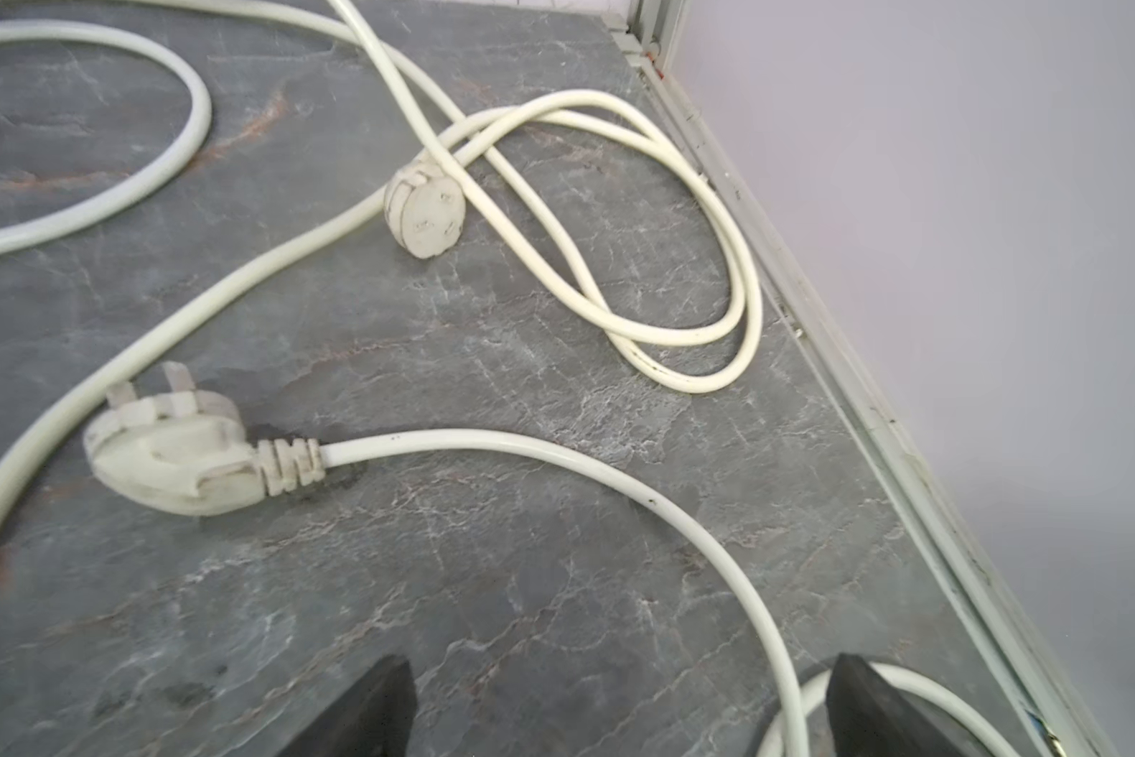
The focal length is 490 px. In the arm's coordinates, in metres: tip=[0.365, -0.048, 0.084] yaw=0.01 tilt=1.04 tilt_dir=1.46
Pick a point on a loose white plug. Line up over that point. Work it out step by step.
Loose white plug: pixel (168, 454)
Spot straight below the gripper: (565, 703)
Offset right in the image ≈ -0.117 m
Offset up in the image ≈ 0.054 m
Image right, in the arm's axes = (cos(yaw), sin(yaw)) = (cos(0.01), sin(0.01)) = (1.000, 0.010)
Image up, in the arm's axes = (-sin(yaw), cos(yaw)) = (-0.010, 1.000)
Move = offset right * image right + offset up * image up = -0.117 * (1.000, 0.010) + 0.054 * (-0.010, 1.000) = (-0.118, 0.053) m
Goal = tip + move = (0.365, -0.048) + (-0.118, 0.053) = (0.247, 0.005) m
Distance to move = sqrt((-0.118)^2 + 0.053^2) = 0.129 m
Lined up before moving (within 0.02 m)? 0.129 >= 0.02, so no
